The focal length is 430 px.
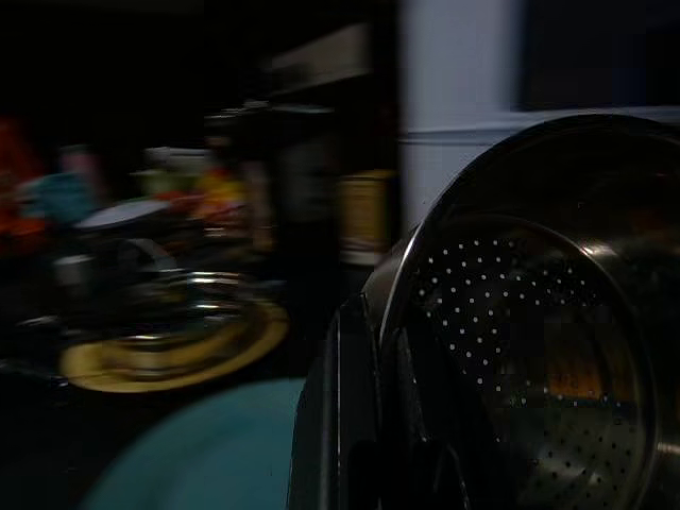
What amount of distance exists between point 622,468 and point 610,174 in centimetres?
11.6

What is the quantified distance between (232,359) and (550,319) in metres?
0.304

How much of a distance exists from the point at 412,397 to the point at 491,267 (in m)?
0.111

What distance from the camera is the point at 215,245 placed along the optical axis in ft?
2.635

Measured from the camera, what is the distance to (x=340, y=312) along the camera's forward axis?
0.087 metres

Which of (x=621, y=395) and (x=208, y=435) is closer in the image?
(x=621, y=395)

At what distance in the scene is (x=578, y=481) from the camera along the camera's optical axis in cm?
16.6

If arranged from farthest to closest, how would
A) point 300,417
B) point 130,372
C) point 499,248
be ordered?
point 130,372 > point 499,248 > point 300,417

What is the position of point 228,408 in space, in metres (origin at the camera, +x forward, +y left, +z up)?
(0.316, 0.080, -0.118)

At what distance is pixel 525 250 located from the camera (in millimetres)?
171

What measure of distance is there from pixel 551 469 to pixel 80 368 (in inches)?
16.04

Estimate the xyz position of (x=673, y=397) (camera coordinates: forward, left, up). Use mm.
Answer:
(166, -129, -58)

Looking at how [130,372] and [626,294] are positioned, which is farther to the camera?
[130,372]

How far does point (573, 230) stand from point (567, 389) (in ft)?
0.211

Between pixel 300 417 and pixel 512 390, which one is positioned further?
pixel 512 390

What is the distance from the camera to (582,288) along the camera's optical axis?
0.572 feet

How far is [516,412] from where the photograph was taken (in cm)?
16.9

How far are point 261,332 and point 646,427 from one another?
0.337 m

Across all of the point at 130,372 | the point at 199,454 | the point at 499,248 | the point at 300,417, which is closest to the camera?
the point at 300,417

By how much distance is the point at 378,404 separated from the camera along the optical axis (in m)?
0.069

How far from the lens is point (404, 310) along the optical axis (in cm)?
8.3

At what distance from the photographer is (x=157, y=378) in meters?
0.379

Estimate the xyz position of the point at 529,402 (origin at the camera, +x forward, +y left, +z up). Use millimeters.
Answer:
(171, -76, -62)
